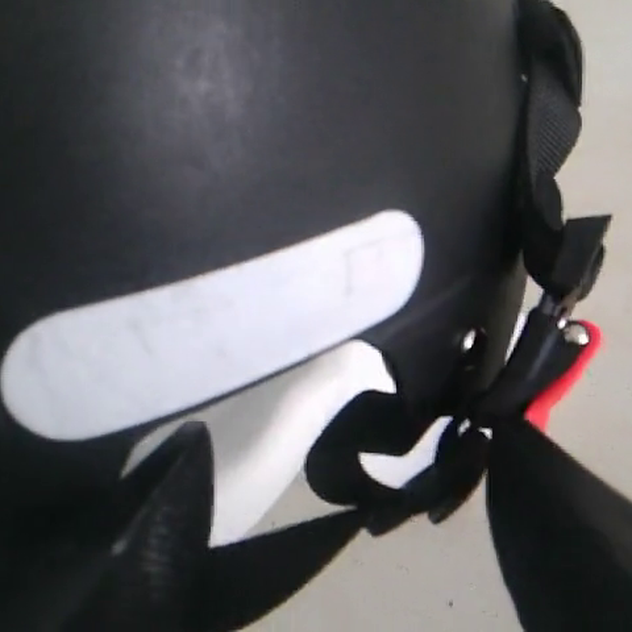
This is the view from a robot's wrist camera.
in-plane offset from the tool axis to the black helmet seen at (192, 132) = left by 1.9 cm and up by 6.2 cm
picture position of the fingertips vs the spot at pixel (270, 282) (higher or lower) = lower
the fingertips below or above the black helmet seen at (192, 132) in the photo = below
